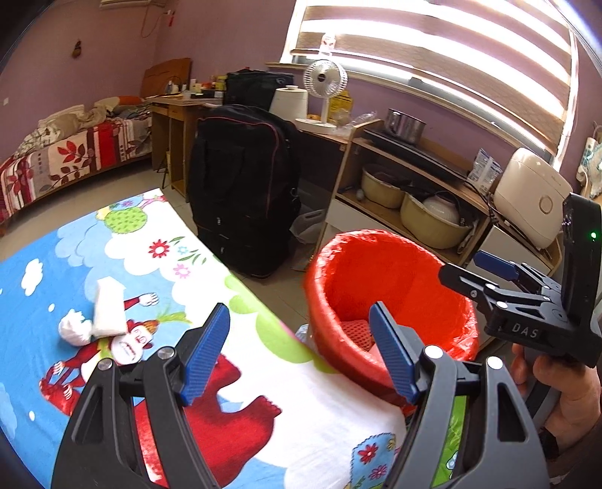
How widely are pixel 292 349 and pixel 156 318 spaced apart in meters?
0.16

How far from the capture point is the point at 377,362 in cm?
20.0

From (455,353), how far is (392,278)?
0.21 metres

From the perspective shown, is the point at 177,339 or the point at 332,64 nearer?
the point at 177,339

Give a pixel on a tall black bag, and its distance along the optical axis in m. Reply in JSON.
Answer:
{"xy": [241, 196], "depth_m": 0.846}

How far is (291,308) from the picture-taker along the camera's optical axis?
1.01 m

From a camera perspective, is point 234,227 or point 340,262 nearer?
point 340,262

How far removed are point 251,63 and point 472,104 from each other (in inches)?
50.77

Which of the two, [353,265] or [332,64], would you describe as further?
[332,64]

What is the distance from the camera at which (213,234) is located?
1.03m

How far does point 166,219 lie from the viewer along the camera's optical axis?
362 millimetres

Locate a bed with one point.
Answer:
(68, 158)

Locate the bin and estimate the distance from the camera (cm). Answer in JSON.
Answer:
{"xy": [376, 237], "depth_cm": 37.0}

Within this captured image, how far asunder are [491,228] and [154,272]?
75.1cm

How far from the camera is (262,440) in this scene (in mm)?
151

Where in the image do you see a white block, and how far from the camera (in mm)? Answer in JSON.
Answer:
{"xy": [109, 309], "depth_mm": 185}

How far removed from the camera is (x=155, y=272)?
0.27 metres

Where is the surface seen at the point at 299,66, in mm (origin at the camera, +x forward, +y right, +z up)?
(931, 0, 941)

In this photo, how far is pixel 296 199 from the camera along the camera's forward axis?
3.080 ft

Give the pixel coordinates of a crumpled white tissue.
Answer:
(75, 329)

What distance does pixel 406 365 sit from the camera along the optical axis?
6.8 centimetres

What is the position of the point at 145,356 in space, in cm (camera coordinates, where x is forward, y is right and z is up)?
(18.2, -16.1, -11.3)

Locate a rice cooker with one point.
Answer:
(531, 196)
